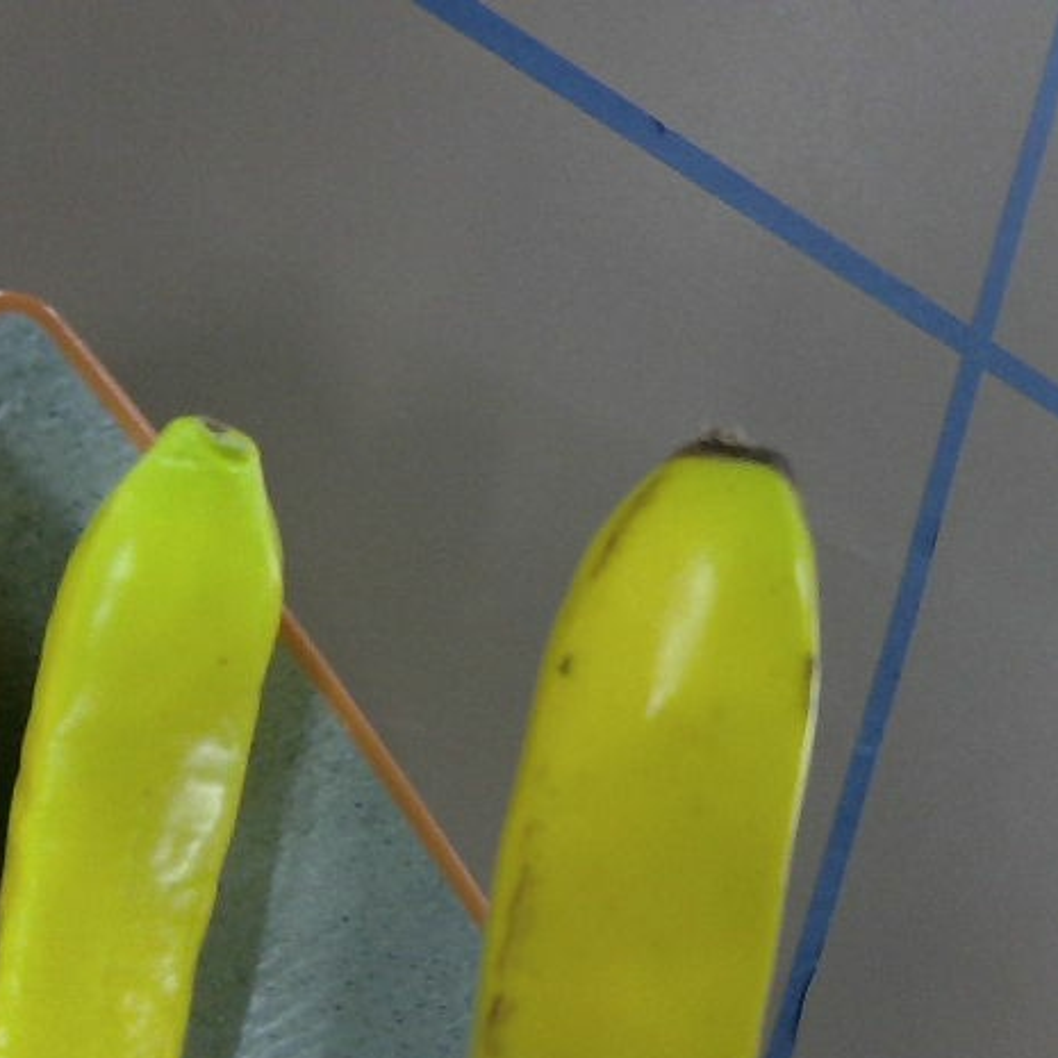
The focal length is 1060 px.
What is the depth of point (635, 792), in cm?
12.4
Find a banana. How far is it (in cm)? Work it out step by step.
Position in the image: (670, 738)
Endpoints: (524, 751), (800, 798)
Size in the image = √((800 - 524)² + (798 - 751)²) = 280 px
Physical size ≈ 3.4 cm
Depth = focal length × physical size / size in the image = 1060 × 3.4 / 280 = 12.9 cm
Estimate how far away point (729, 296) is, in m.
0.31
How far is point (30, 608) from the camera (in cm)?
17.9
